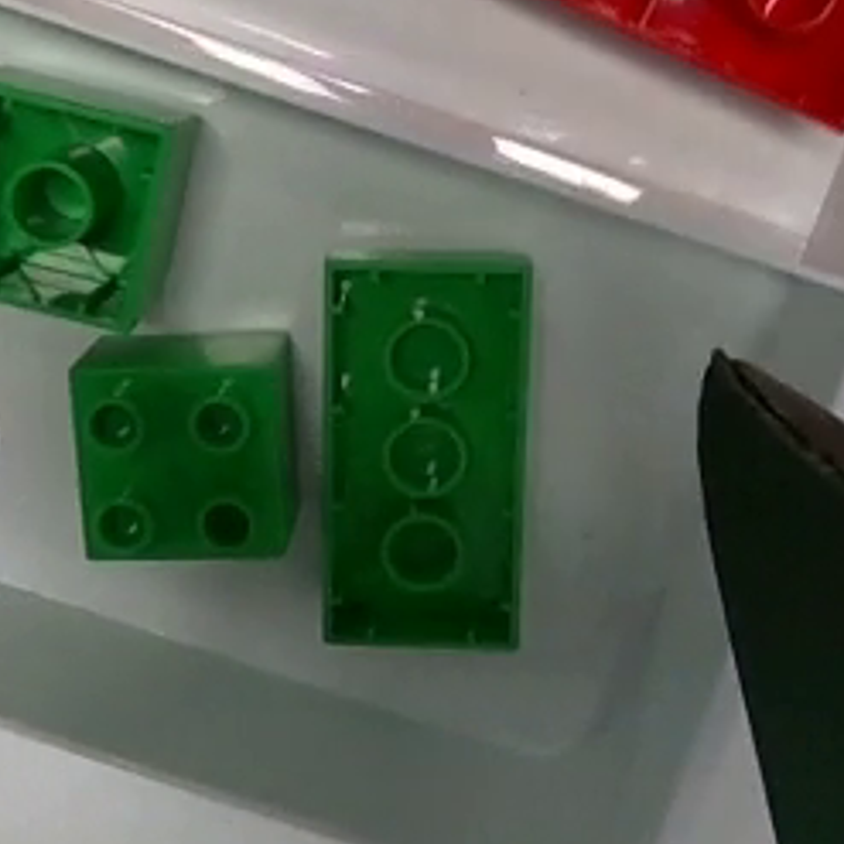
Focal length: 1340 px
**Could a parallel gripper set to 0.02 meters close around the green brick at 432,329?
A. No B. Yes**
A. No

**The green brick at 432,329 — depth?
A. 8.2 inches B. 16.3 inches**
A. 8.2 inches

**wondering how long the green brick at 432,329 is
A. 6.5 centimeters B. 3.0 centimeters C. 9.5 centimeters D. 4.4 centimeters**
A. 6.5 centimeters

